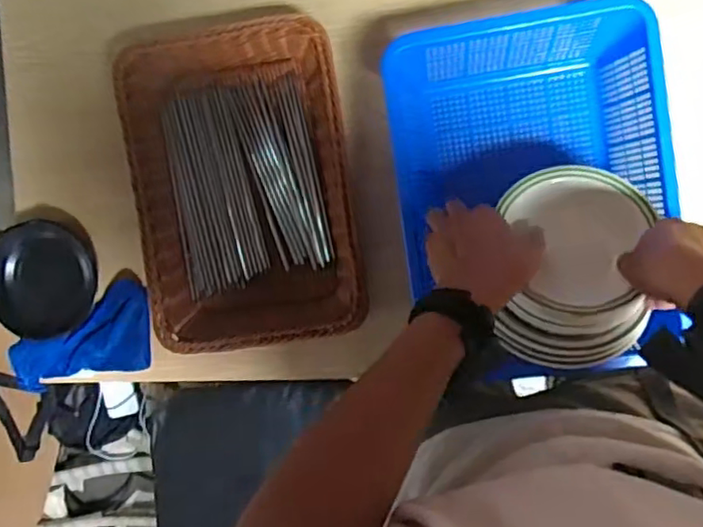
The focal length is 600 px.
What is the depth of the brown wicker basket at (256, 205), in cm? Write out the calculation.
Opposite edges: (214, 27), (267, 346)
Physical span ~ 37.1 cm
Apparent span = sqrt((267 - 214)**2 + (346 - 27)**2) = 323 px
Distance from the camera = focal length * physical span / apparent span = 600 * 37.1 / 323 = 68.9 cm
